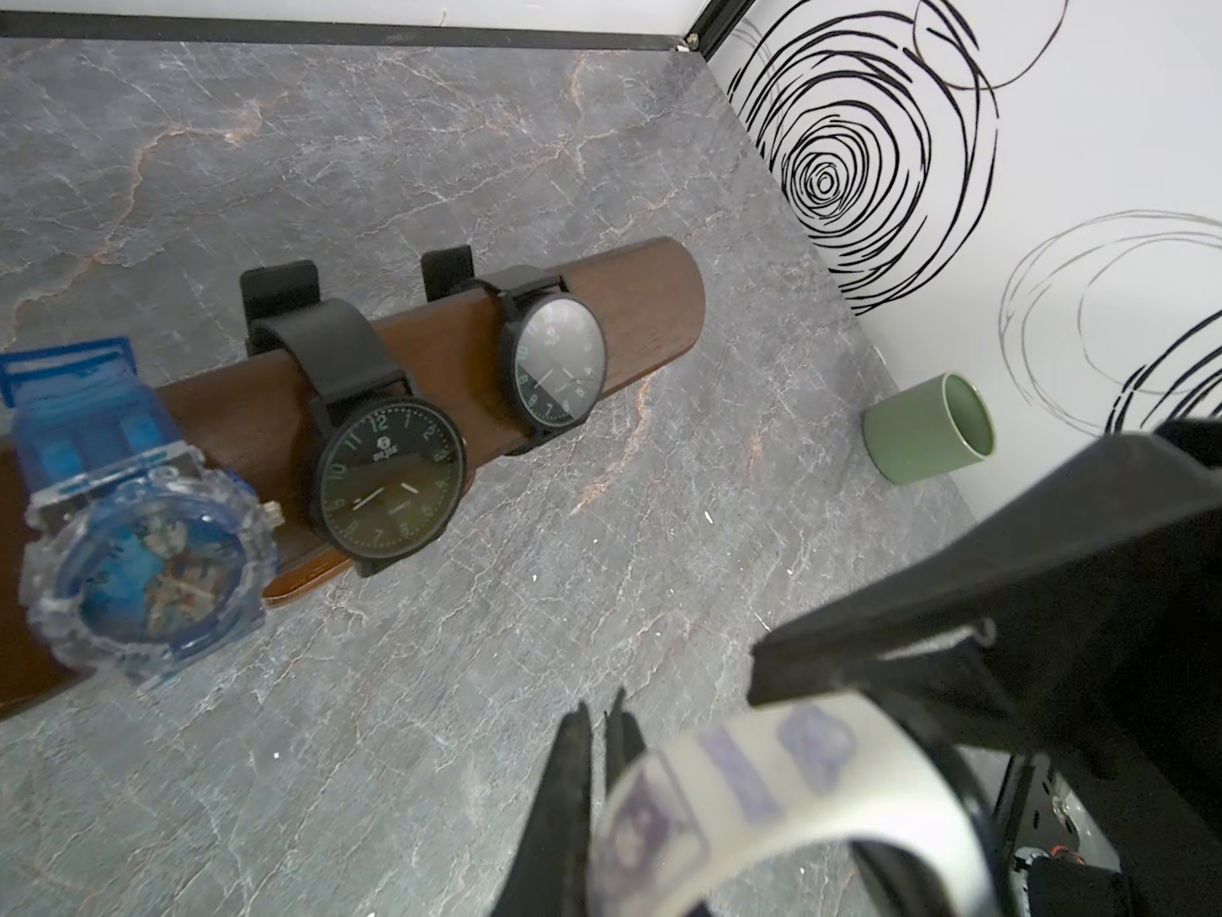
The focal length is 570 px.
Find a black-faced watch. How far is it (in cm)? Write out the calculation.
Position in the image: (390, 466)
Edges: (305, 262), (415, 552)
Span in pixels = √((415 − 305)² + (552 − 262)²) = 310 px
Real span ≈ 8.3 cm
Depth = focal length × real span / span in pixels = 570 × 8.3 / 310 = 15.3 cm
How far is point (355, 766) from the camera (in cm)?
24.5
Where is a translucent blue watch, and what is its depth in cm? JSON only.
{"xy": [149, 561], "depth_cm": 10.4}
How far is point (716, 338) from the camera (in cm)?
48.0
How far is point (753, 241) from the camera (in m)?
0.56
